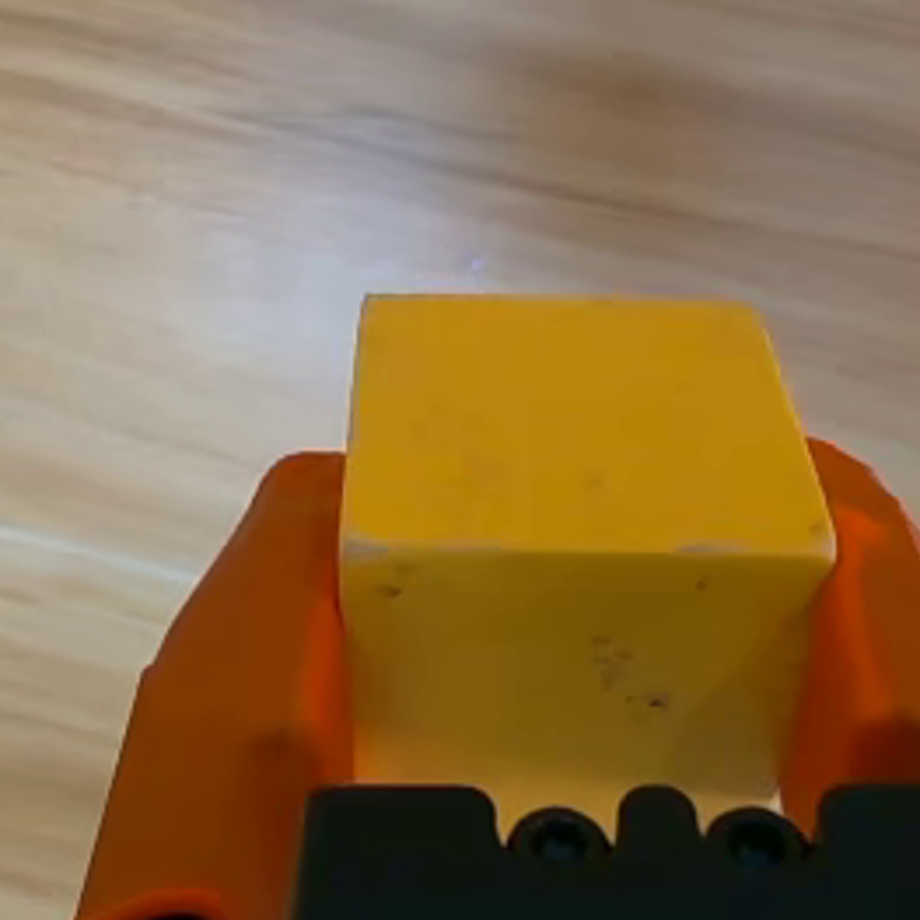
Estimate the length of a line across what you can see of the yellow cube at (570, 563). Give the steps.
True size ≈ 4.0 cm
Edge pixels: (341, 563), (834, 563)
Apparent size = 834 − 341 = 493 px
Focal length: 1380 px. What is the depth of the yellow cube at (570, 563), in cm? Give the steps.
Depth = focal length × true size ÷ apparent size = 1380 × 4.0 ÷ 493 = 11.2 cm
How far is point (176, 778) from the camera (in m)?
0.10
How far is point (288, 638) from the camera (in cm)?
11.0
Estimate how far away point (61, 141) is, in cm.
26.1
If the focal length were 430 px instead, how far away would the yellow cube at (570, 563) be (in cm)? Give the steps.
Depth = focal length × true size ÷ apparent size = 430 × 4.0 ÷ 493 = 3.5 cm
